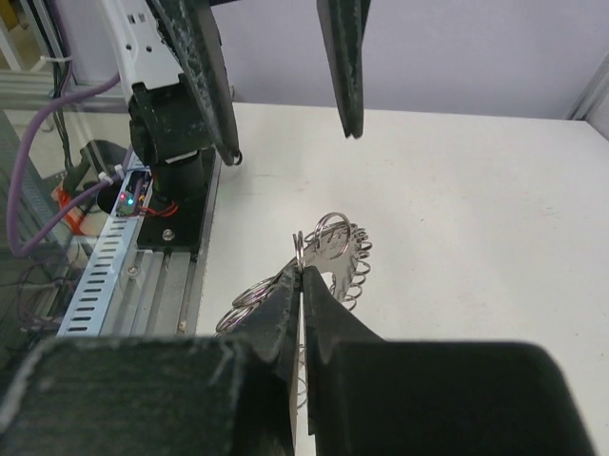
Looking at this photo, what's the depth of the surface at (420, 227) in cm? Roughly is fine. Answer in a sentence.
It's roughly 48 cm from the lens.
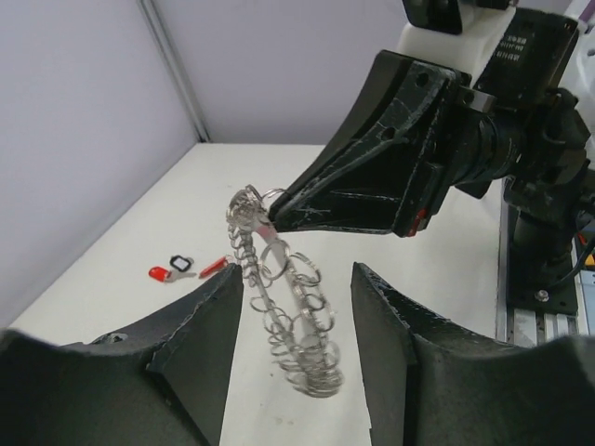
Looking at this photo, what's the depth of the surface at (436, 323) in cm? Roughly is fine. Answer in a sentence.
It's roughly 9 cm from the lens.
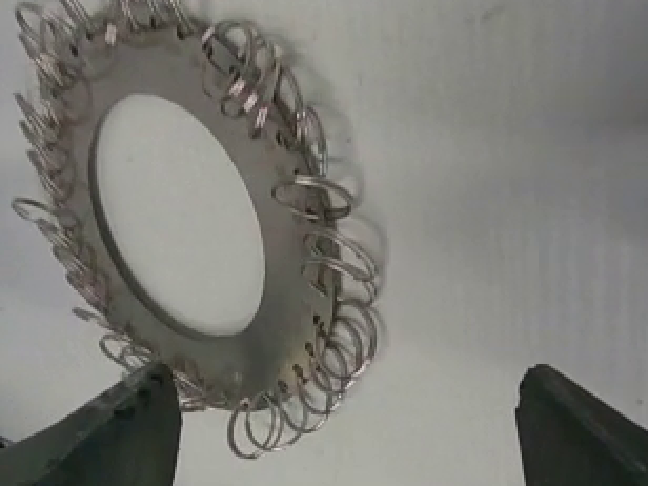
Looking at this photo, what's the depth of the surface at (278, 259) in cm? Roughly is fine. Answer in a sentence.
It's roughly 25 cm from the lens.
